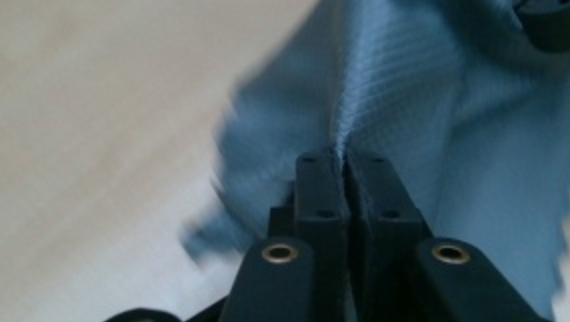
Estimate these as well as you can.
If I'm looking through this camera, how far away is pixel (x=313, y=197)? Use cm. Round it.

9 cm.

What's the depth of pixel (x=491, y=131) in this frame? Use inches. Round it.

6 in.

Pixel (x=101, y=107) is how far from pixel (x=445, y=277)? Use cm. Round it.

17 cm.

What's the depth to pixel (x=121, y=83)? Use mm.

199 mm.

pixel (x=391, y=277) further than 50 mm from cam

Yes.

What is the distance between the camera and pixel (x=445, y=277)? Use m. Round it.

0.06 m.

